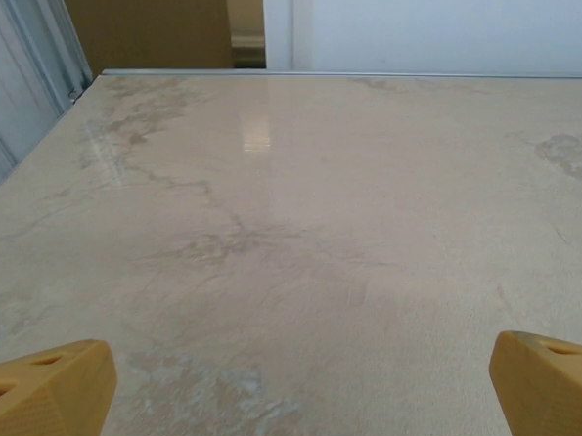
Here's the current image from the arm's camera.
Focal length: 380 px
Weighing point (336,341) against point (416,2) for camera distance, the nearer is point (336,341).
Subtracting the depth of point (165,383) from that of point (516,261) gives 2.0in.
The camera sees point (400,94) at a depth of 16.0in.
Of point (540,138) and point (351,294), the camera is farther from point (540,138).
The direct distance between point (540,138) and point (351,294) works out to 10.0in.
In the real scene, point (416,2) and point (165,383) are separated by 19.0in, point to point.
